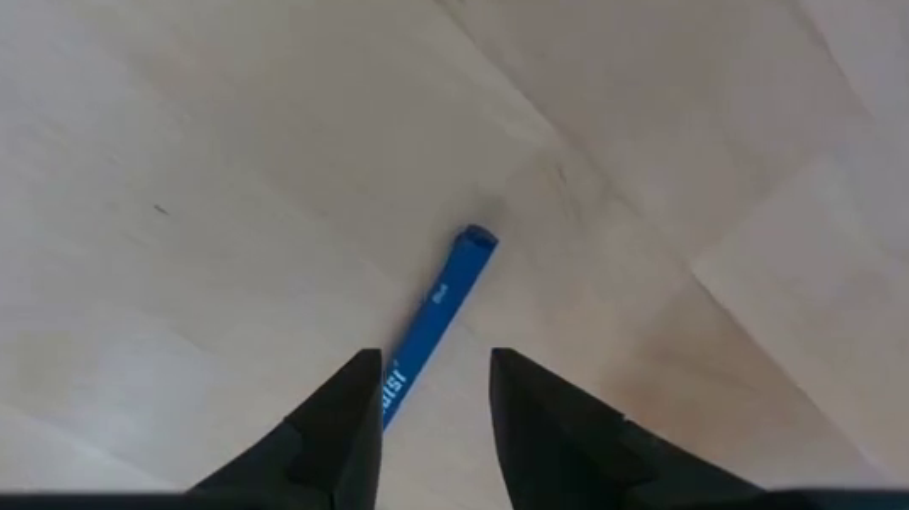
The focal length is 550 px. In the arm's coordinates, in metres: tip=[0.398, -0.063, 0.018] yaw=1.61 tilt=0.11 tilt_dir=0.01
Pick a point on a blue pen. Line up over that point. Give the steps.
Blue pen: at (424, 319)
Where the gripper would land: (443, 315)
Error right in the image: about -0.004 m
Error up in the image: about -0.001 m
Image right, in the arm's axes = (cos(yaw), sin(yaw)) = (cos(1.61), sin(1.61)) = (-0.039, 0.999)
Image up, in the arm's axes = (-sin(yaw), cos(yaw)) = (-0.999, -0.039)
Move = error right * image right + error up * image up = -0.004 * (-0.039, 0.999) + (-0.001) * (-0.999, -0.039) = (0.001, -0.004) m
New position = tip + move = (0.398, -0.063) + (0.001, -0.004) = (0.399, -0.067) m
Length of the move = sqrt(0.001^2 + (-0.004)^2) = 0.004 m
Lined up already (within 0.02 m)? 0.004 < 0.02, so yes
